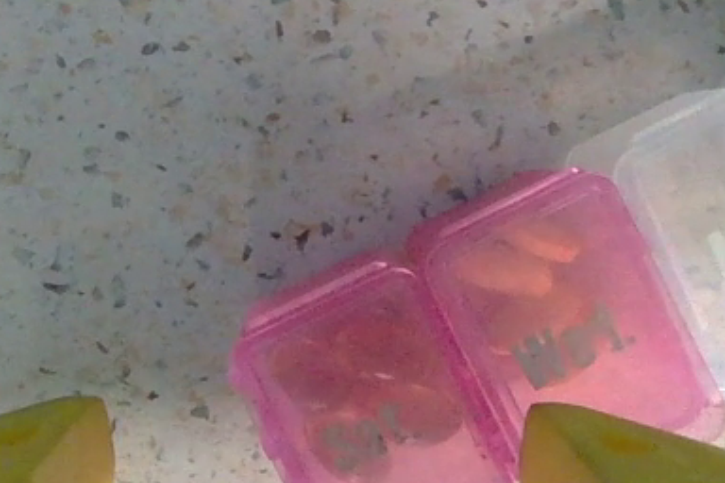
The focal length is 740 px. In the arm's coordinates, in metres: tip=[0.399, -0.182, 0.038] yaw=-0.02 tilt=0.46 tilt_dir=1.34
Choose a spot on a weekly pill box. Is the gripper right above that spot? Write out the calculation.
Weekly pill box: pixel (512, 380)
Where the gripper would land: (311, 429)
Offset right in the picture ≈ 0.027 m
Offset up in the picture ≈ 0.007 m
Picture right, in the arm's axes = (cos(yaw), sin(yaw)) = (cos(-0.02), sin(-0.02)) = (1.000, -0.020)
Picture up, in the arm's axes = (-sin(yaw), cos(yaw)) = (0.020, 1.000)
Move = offset right · picture right + offset up · picture up = 0.027 · (1.000, -0.020) + 0.007 · (0.020, 1.000) = (0.027, 0.006) m
Goal = tip + move = (0.399, -0.182) + (0.027, 0.006) = (0.426, -0.176) m
Length of the move = √(0.027² + 0.006²) = 0.028 m
Lined up (within 0.02 m)? 0.028 ≥ 0.02, so no
